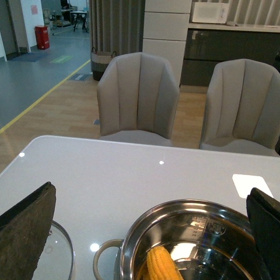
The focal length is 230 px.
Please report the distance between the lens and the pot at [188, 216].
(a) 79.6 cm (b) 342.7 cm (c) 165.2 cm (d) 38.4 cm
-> (d)
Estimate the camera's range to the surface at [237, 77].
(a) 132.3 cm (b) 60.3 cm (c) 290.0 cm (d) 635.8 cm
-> (a)
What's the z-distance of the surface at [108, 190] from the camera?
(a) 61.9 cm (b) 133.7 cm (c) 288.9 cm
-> (a)
